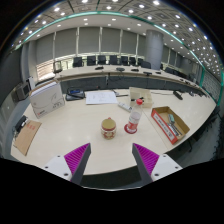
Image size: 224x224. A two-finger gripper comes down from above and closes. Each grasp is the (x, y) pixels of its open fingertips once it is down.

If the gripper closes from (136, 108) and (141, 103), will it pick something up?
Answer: Yes

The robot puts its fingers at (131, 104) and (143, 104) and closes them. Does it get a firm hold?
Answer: Yes

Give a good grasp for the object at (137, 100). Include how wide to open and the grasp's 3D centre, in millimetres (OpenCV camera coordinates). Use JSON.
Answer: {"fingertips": [[131, 103], [145, 108]], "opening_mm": 76, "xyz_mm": [130, -28, 431]}

